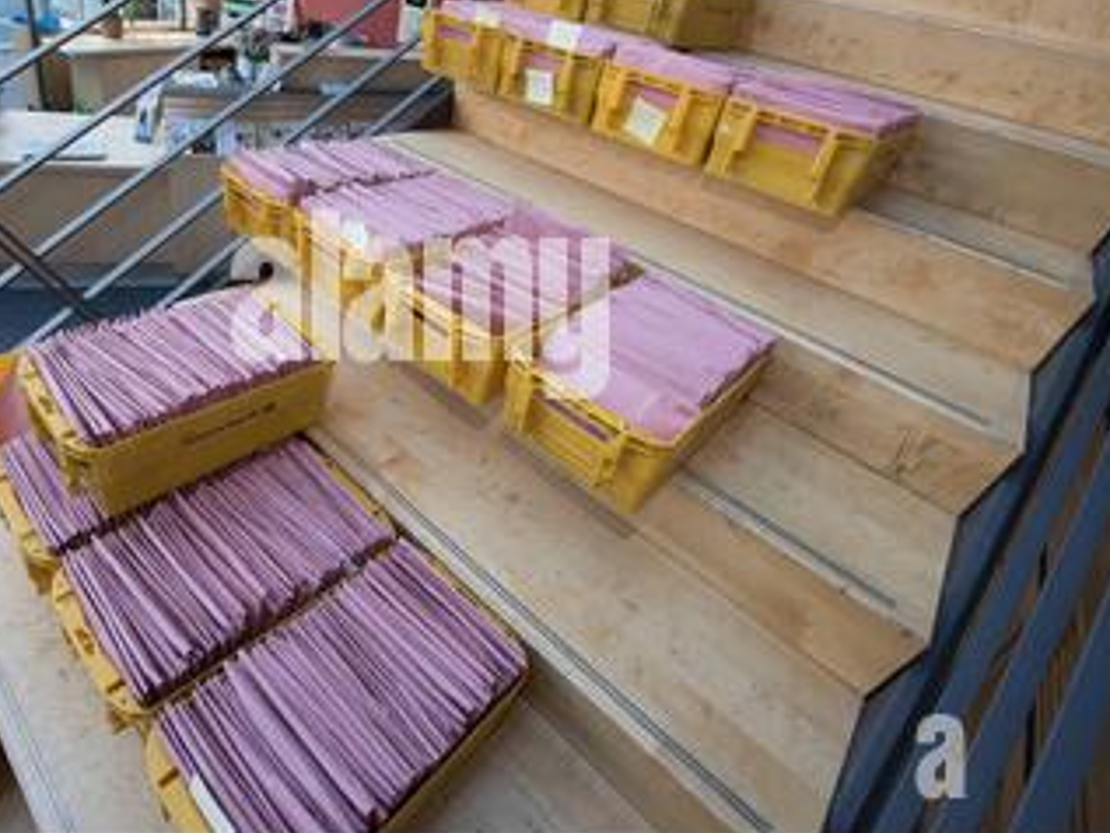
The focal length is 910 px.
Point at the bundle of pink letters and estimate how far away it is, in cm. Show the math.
Pixel: (218, 565)
Opposite edges: (96, 631), (348, 491)
Apparent size = √((348 − 96)² + (631 − 491)²) = 288 px
Real size ≈ 34.7 cm
Distance from the camera = focal length × real size ÷ apparent size = 910 × 34.7 ÷ 288 = 109.6 cm
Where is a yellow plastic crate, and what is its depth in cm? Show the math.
Pixel: (397, 820)
Opposite edges: (155, 796), (530, 677)
Apparent size = √((530 − 155)² + (796 − 677)²) = 393 px
Real size ≈ 39.5 cm
Distance from the camera = focal length × real size ÷ apparent size = 910 × 39.5 ÷ 393 = 91.5 cm
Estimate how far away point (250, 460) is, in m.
1.237
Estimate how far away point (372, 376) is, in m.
1.408
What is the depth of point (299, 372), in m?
1.212
